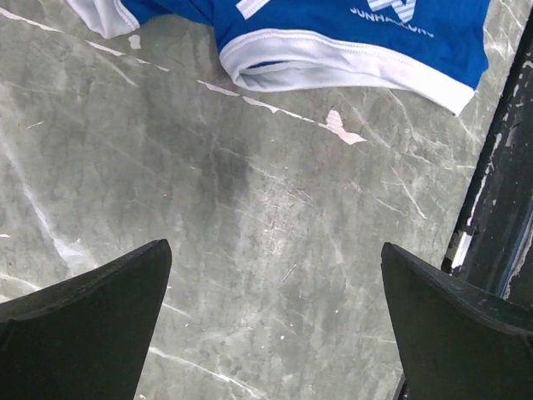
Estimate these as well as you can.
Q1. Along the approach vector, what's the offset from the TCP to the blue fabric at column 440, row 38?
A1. ~16.6 centimetres.

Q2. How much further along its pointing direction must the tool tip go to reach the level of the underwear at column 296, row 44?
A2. ~12.7 centimetres.

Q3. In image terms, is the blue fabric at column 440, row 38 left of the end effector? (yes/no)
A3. No.

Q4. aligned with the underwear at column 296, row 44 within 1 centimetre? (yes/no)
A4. No.

